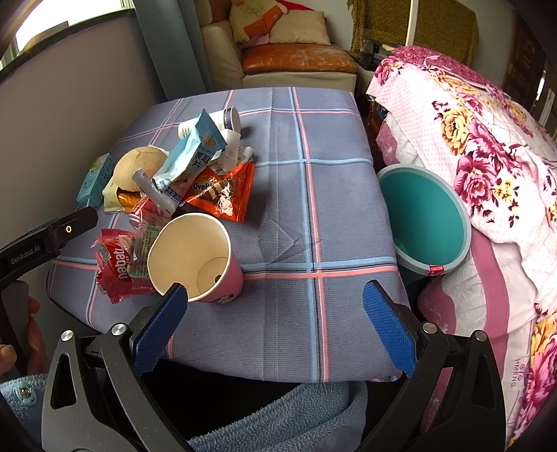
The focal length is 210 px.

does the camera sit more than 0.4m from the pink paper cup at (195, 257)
nope

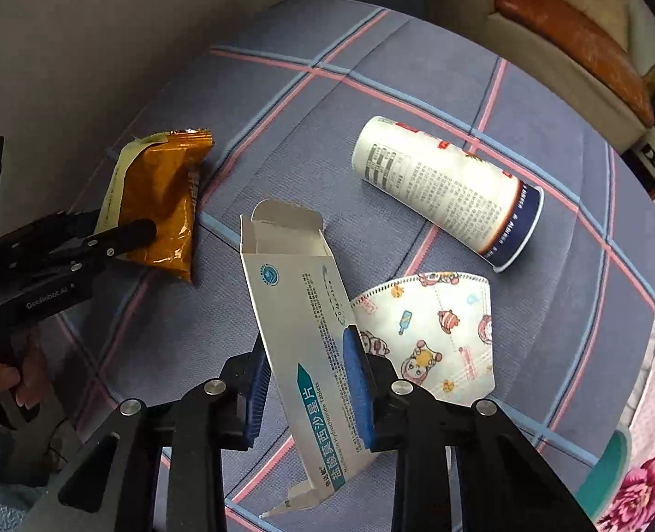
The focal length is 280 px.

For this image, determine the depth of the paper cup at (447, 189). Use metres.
~0.149m

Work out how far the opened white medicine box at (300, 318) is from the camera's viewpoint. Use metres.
~0.123m

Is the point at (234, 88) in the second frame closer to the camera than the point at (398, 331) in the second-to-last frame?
nope

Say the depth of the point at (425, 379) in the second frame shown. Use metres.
~0.157m

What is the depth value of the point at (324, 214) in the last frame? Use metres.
~0.200m

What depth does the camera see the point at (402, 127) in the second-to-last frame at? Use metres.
~0.529m

